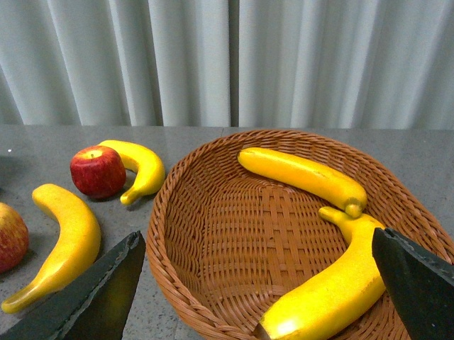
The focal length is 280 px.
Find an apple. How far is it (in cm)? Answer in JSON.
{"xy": [98, 171], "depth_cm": 36.1}
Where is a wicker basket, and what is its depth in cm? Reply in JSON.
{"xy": [237, 237], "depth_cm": 30.7}
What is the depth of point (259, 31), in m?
0.554
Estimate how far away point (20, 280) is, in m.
0.277
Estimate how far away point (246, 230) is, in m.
0.317
